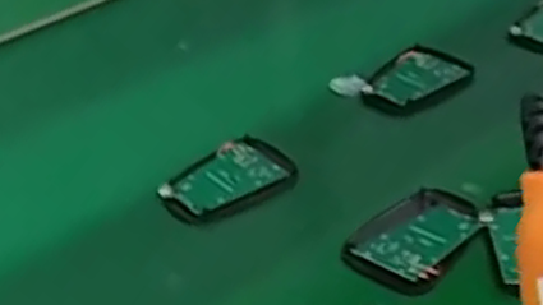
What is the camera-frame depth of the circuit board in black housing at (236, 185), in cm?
66.5
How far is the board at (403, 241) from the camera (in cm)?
59.3
